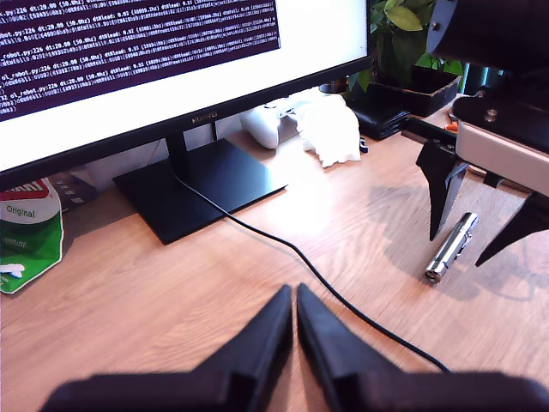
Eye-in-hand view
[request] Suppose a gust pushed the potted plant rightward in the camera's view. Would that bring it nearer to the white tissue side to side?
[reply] no
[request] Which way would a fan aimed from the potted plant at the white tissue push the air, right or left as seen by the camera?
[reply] left
